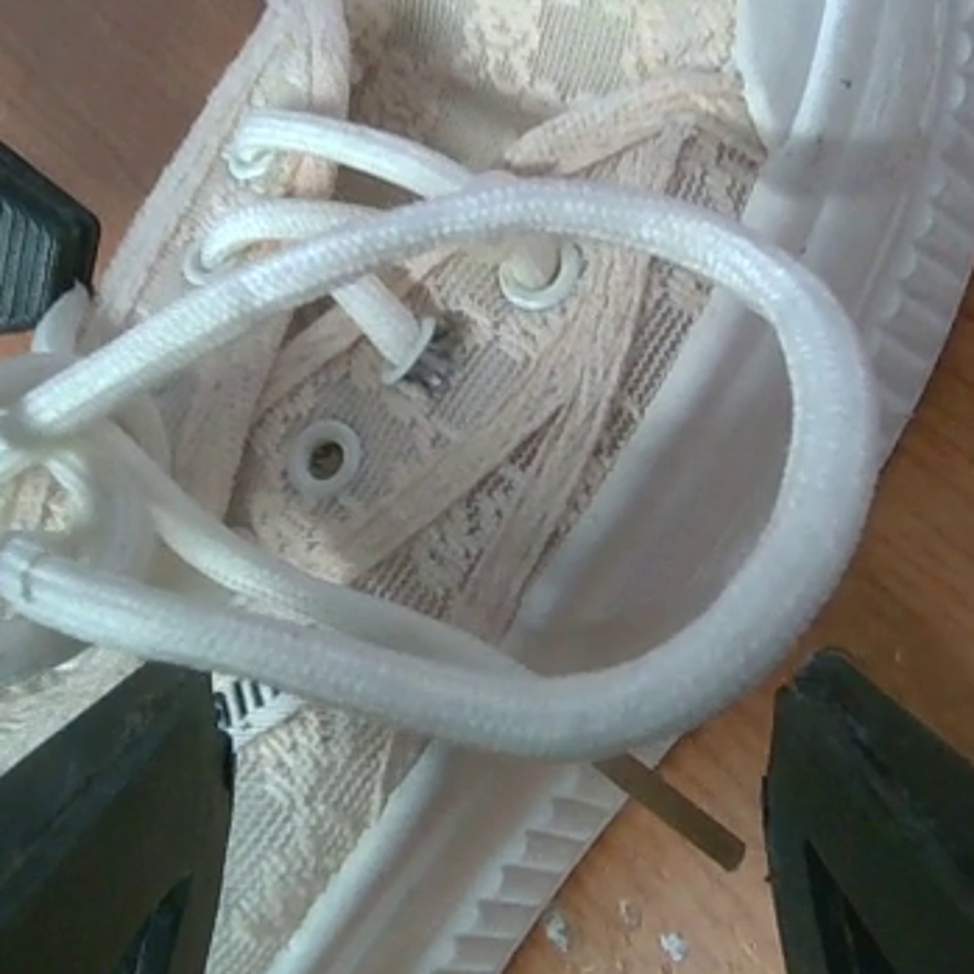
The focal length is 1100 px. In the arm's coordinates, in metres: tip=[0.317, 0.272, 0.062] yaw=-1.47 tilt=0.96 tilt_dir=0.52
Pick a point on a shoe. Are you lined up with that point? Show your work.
Shoe: at (470, 414)
Spot straight below the gripper: (493, 714)
Gap right in the picture ≈ -0.006 m
Gap up in the picture ≈ 0.030 m
Picture right, in the arm's axes = (cos(yaw), sin(yaw)) = (cos(-1.47), sin(-1.47)) = (0.101, -0.995)
Picture up, in the arm's axes = (-sin(yaw), cos(yaw)) = (0.995, 0.101)
Move = gap right · picture right + gap up · picture up = -0.006 · (0.101, -0.995) + 0.030 · (0.995, 0.101) = (0.029, 0.009) m
Goal = tip + move = (0.317, 0.272) + (0.029, 0.009) = (0.346, 0.281) m
Distance to move = √(0.029² + 0.009²) = 0.030 m
Lined up (within 0.02 m)? 0.030 ≥ 0.02, so no
